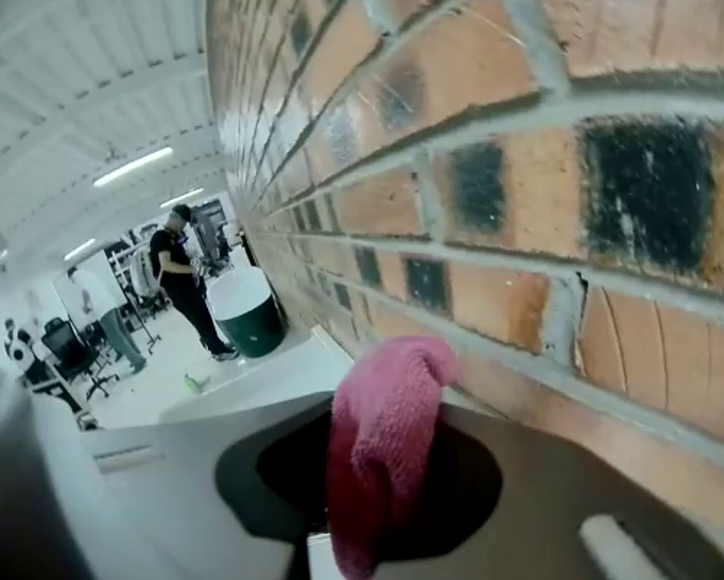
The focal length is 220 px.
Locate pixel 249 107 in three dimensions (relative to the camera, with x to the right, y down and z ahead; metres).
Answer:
(-0.246, -0.394, 0.361)

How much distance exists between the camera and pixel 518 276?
0.299ft

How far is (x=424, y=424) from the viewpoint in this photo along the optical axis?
0.248 ft

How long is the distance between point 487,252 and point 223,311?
7.338 ft

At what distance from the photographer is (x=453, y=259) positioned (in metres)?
0.123

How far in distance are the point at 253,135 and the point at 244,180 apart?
52.3cm

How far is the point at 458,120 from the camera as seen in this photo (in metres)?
0.080

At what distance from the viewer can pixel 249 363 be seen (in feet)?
6.845

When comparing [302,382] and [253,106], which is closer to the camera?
[253,106]

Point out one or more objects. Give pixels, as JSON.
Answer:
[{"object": "cloth", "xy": [382, 444]}]

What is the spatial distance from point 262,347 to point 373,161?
7.348 feet

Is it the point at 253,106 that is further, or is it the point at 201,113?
the point at 201,113

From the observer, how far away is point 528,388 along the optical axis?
0.349 feet

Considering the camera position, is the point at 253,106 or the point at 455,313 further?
the point at 253,106

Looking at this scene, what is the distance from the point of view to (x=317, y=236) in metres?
0.319

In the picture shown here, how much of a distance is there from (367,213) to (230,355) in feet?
8.625

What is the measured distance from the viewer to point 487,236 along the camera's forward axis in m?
0.097

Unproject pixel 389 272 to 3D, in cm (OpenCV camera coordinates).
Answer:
(2.4, -1.5, 19.1)
